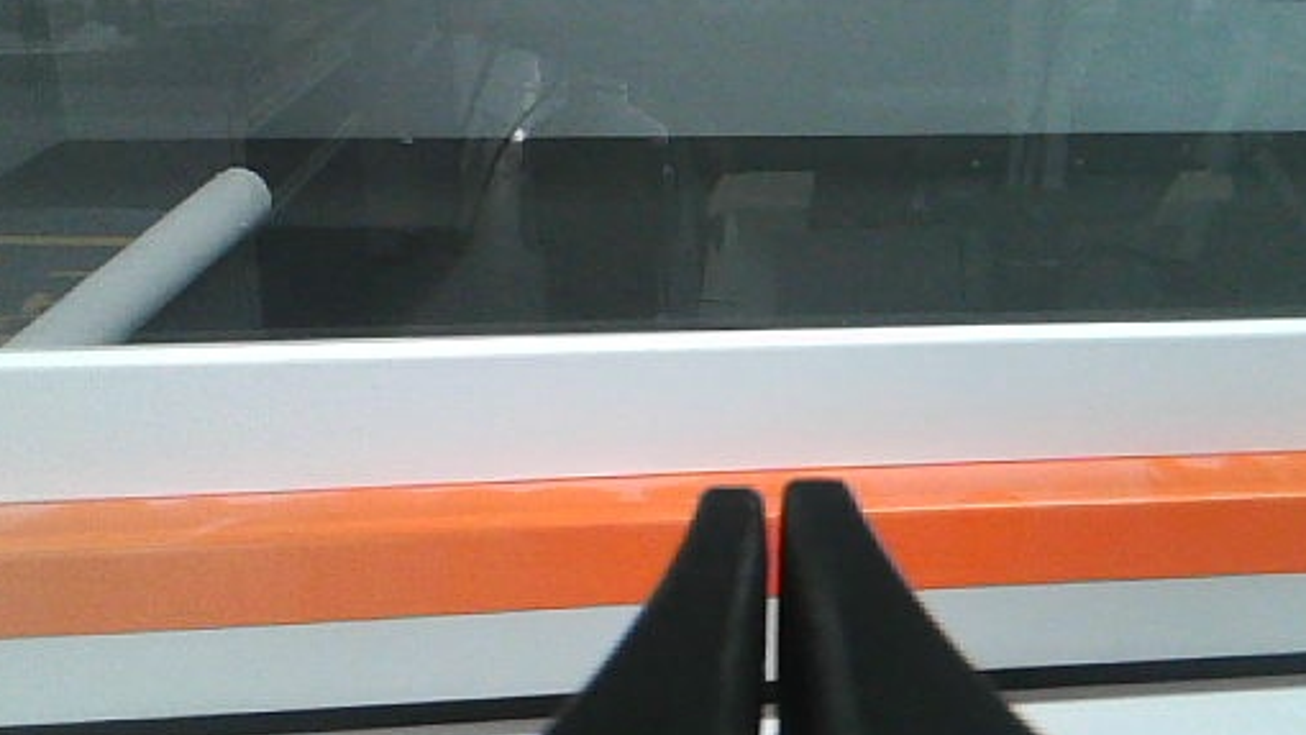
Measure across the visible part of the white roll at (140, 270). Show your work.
Actual size ~ 3.1 cm
Edge pixels: (123, 249), (165, 301)
Apparent size = sqrt((165 - 123)**2 + (301 - 249)**2) = 67 px
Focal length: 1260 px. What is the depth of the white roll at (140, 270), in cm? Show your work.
Distance = focal length * actual size / apparent size = 1260 * 3.1 / 67 = 58.3 cm
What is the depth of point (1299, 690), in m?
0.349
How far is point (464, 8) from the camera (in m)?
0.969
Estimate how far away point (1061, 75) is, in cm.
104.5
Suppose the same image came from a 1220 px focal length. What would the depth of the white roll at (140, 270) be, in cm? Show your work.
Distance = focal length * actual size / apparent size = 1220 * 3.1 / 67 = 56.4 cm
